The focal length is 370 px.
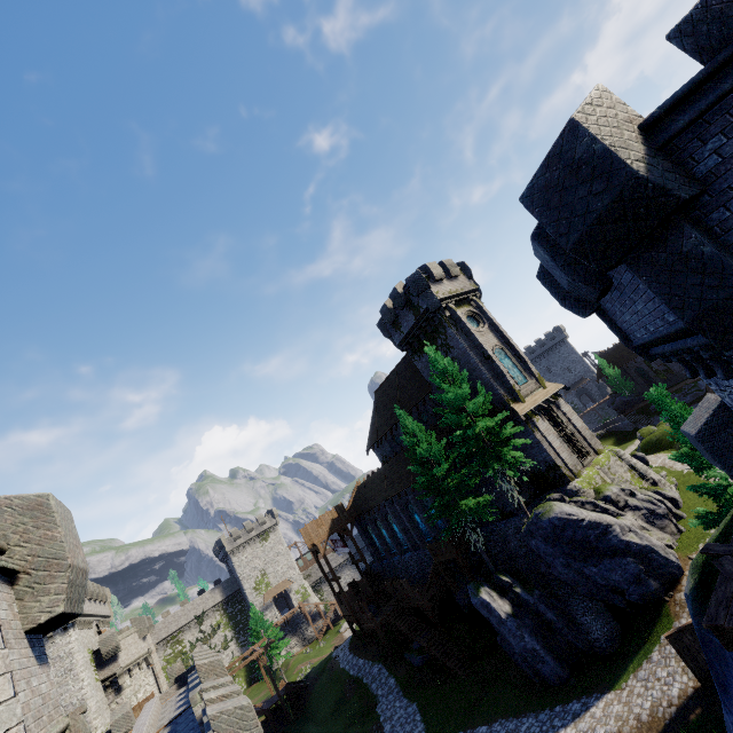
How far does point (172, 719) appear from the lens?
2392 cm

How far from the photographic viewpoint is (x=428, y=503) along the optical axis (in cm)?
3462

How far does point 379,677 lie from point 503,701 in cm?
1328

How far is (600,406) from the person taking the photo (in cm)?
7431

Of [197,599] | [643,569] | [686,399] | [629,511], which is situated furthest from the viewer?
[197,599]

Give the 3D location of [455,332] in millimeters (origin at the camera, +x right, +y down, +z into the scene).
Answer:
(7338, -2793, 30297)

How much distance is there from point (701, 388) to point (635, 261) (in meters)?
56.5

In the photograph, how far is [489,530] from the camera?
28719mm

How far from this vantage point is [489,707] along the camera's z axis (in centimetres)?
2375

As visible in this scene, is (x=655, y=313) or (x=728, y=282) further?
(x=655, y=313)

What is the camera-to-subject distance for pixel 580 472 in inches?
1043

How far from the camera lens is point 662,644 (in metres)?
18.2

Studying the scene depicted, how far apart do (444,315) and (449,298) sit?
1.70 metres

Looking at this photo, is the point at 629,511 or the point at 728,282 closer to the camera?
the point at 728,282

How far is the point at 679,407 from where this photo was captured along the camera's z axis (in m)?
15.9

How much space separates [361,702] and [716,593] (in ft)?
122

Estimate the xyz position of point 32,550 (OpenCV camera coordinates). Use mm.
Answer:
(-4960, 2731, 5445)

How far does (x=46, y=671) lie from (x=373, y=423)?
39952 millimetres

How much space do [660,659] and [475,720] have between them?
1243 centimetres

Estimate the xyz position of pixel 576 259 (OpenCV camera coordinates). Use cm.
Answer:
(420, -214, 732)

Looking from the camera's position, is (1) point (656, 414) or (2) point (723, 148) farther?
(1) point (656, 414)

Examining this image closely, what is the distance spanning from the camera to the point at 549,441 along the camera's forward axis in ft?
88.6

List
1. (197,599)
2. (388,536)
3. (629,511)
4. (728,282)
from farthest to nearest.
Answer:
(197,599) > (388,536) > (629,511) > (728,282)
